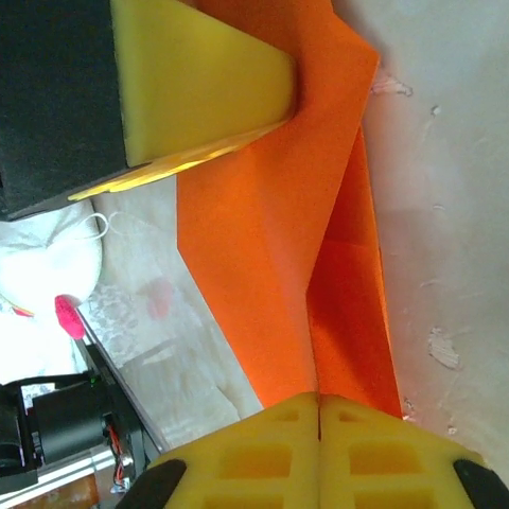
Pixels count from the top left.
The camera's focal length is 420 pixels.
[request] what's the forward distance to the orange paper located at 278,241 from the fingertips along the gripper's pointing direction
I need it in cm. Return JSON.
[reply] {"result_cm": 3.8}
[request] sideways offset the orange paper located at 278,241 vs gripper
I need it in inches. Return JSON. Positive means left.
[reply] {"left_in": 0.4}
